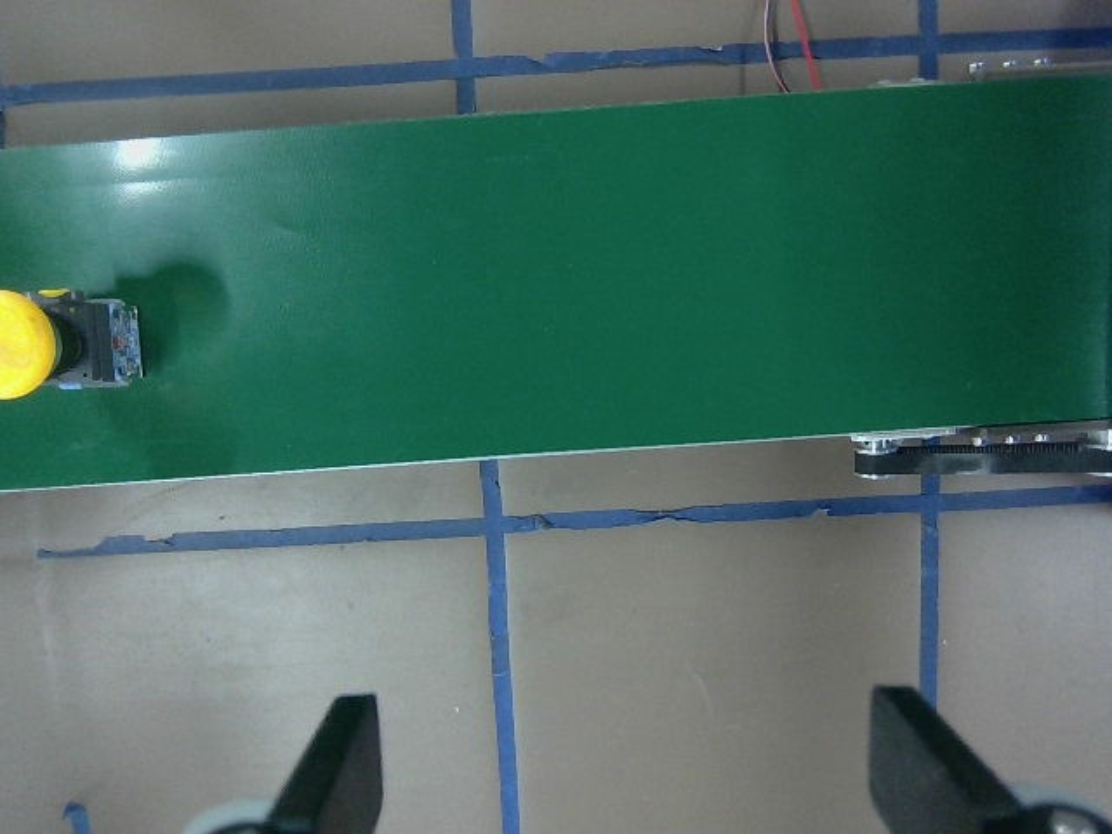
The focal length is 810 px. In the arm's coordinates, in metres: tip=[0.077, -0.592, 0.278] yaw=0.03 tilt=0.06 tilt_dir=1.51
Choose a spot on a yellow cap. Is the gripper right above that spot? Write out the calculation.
Yellow cap: at (28, 343)
Going straight down, the gripper lands at: (581, 496)
Error right in the image ≈ -0.208 m
Error up in the image ≈ 0.082 m
Image right, in the arm's axes = (cos(yaw), sin(yaw)) = (cos(0.03), sin(0.03)) = (1.000, 0.030)
Image up, in the arm's axes = (-sin(yaw), cos(yaw)) = (-0.030, 1.000)
Move = error right × image right + error up × image up = -0.208 × (1.000, 0.030) + 0.082 × (-0.030, 1.000) = (-0.210, 0.076) m
Target = tip + move = (0.077, -0.592) + (-0.210, 0.076) = (-0.133, -0.516) m
Length of the move = √((-0.210)² + 0.076²) = 0.223 m
Lined up (within 0.02 m)? 0.223 ≥ 0.02, so no
